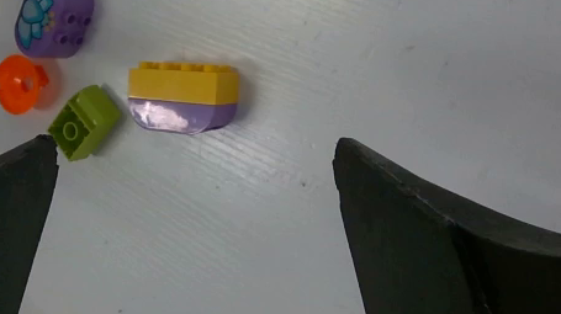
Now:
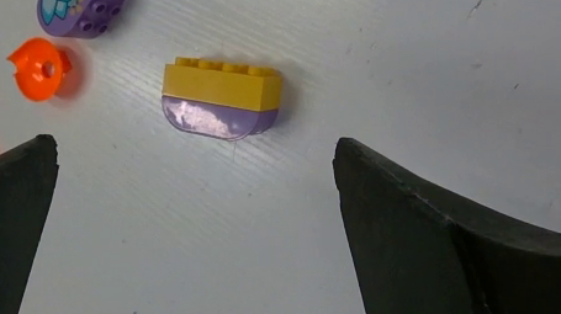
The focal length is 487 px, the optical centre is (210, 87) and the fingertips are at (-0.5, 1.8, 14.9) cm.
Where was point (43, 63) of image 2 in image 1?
[22, 78]
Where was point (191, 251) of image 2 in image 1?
[168, 246]
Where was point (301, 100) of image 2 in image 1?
[256, 93]
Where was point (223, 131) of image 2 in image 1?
[184, 126]
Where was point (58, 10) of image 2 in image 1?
[34, 29]
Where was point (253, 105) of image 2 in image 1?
[209, 99]
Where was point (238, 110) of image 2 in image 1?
[196, 105]
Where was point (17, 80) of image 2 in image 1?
out of view
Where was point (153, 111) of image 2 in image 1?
[123, 114]
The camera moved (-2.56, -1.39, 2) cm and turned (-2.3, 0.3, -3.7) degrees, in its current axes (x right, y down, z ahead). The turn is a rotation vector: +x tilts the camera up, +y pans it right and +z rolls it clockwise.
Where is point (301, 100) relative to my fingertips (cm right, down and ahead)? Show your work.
Match in image 1: (256, 93)
Lens distortion: small
Without the rotation = (256, 93) rotated by (2.3, -0.3, 3.7) degrees = (254, 76)
Disparity in x = 254 − 301 = -47 px
Pixels from centre = 254 − 210 = 44 px
Depth = (focal length × move right − pixels from centre × move ahead) / disparity = (487 × (-2.56) − 44 × 2) / (-47) = (-1246.72 − 88) / (-47) = -1334.72 / (-47) = 28.4 cm
Right of the camera = (x − centre x) × depth / focal length = (301 − 210) × 28.4 / 487 = 5.3 cm
Down from the camera = (y − centre y) × depth / focal length = (100 − 87) × 28.4 / 487 = 0.8 cm
Offset = (right, down, depth) − fingertips = (5.3, 0.8, 28.4) − (-0.5, 1.8, 14.9) = (5.8, -1.0, 13.5) cm
If I closed now, would that point be between the fingertips? no
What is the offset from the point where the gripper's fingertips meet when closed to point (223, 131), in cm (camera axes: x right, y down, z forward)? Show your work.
Match in image 1: (184, 126)
Lens distortion: small
Without the rotation = (184, 126) rotated by (2.3, -0.3, 3.7) degrees = (180, 105)
Disparity in x = 180 − 223 = -43 px
Pixels from centre = 180 − 210 = -30 px
Depth = (focal length × move right − pixels from centre × move ahead) / disparity = (487 × (-2.56) − (-30) × 2) / (-43) = (-1246.72 − (-60)) / (-43) = -1186.72 / (-43) = 27.6 cm
Right of the camera = (x − centre x) × depth / focal length = (223 − 210) × 27.6 / 487 = 0.7 cm
Down from the camera = (y − centre y) × depth / focal length = (131 − 87) × 27.6 / 487 = 2.5 cm
Offset = (right, down, depth) − fingertips = (0.7, 2.5, 27.6) − (-0.5, 1.8, 14.9) = (1.2, 0.7, 12.7) cm
If I closed now, would that point be between the fingertips? no
